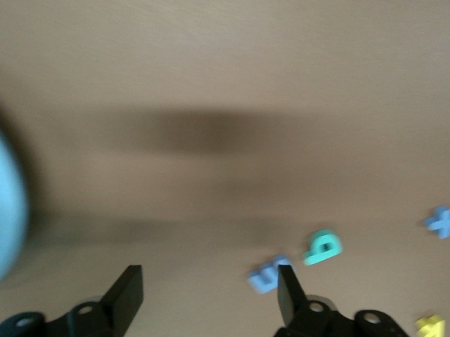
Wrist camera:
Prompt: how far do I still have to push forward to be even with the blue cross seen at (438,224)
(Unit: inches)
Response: 2.9 inches

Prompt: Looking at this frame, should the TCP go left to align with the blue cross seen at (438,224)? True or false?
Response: False

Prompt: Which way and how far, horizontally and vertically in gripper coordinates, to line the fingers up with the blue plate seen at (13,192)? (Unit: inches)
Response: Left 5.1 inches, up 1.9 inches

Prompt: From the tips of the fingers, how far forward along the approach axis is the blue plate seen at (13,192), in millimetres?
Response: 16 millimetres

